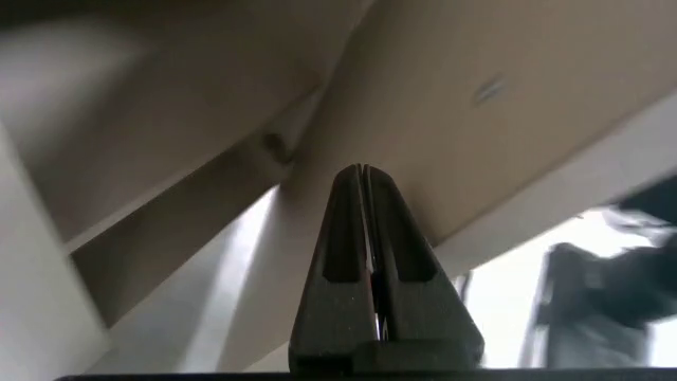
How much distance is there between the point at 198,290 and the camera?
0.65 m

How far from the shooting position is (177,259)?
51.1 centimetres

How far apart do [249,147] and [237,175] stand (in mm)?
55

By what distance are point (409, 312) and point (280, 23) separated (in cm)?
47.6

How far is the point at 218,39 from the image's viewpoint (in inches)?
16.48

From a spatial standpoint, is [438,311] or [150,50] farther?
[150,50]

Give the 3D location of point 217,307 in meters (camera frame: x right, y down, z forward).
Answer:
(-0.226, 0.214, 0.648)

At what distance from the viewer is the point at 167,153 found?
1.023 ft

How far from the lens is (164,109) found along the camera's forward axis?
1.094ft

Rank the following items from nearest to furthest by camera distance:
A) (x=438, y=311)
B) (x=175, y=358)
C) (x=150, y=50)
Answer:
(x=438, y=311)
(x=150, y=50)
(x=175, y=358)

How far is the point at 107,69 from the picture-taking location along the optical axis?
32.8 cm

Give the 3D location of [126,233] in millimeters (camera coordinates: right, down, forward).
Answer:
(-308, 58, 501)

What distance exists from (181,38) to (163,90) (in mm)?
87

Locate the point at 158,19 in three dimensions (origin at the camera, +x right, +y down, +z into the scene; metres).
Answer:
(-0.204, -0.199, 0.389)

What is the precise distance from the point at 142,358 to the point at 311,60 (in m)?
0.55

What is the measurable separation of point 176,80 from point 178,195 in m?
0.26

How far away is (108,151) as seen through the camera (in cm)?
28.8

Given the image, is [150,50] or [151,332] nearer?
[150,50]

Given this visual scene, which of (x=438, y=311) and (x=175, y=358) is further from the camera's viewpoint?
(x=175, y=358)

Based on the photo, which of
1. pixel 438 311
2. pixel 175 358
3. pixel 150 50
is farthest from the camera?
pixel 175 358

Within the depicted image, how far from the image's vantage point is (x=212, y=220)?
56.8 centimetres

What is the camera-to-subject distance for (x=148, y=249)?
0.50m

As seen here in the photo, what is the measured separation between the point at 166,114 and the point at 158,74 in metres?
0.05
